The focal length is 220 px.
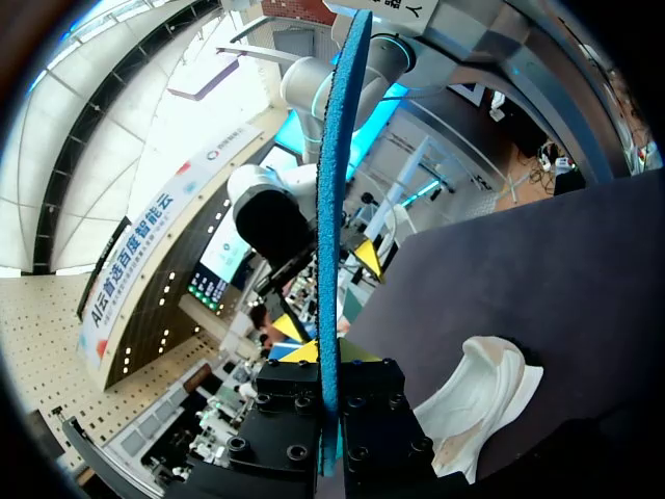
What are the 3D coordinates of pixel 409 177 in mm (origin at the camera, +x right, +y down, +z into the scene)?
(878, -860, 2231)

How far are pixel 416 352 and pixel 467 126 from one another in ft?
5.859

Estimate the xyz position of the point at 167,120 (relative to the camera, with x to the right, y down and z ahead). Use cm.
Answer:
(-392.7, -324.0, 343.2)

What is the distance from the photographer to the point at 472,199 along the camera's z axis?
203.1cm

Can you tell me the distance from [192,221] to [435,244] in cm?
689.1

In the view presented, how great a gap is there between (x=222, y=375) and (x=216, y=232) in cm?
479.9

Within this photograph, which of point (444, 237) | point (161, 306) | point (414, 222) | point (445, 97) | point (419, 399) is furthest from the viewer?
point (161, 306)

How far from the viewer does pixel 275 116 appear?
5931mm

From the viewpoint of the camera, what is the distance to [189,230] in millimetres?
5816

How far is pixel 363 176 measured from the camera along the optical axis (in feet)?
15.594

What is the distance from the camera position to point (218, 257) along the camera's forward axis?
670.1 cm

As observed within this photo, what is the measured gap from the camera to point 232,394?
175.41 inches

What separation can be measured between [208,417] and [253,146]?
7758 mm

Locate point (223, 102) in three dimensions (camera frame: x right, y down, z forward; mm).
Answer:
(-2934, -4175, 4432)

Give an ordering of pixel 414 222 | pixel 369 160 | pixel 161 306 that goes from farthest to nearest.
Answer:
pixel 161 306 > pixel 369 160 > pixel 414 222

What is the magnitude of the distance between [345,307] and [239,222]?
1.093 metres

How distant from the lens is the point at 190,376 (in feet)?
16.165

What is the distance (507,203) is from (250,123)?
23.790 ft

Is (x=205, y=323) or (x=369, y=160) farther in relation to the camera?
(x=205, y=323)

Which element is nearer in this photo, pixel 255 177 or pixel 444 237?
pixel 255 177

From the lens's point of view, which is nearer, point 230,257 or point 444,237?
point 444,237

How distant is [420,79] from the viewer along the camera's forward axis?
0.403 m

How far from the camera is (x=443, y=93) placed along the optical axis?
1.194 meters
